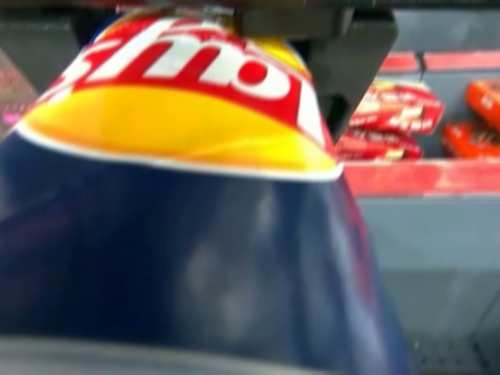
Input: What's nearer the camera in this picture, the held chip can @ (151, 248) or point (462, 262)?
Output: The held chip can @ (151, 248)
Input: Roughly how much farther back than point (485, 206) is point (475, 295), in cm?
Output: 7.3 centimetres
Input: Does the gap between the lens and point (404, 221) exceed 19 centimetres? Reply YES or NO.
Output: YES
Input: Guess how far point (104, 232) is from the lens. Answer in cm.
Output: 3.8 centimetres
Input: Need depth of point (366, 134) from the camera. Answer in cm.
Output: 67.4 centimetres
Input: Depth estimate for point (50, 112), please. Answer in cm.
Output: 5.1 centimetres
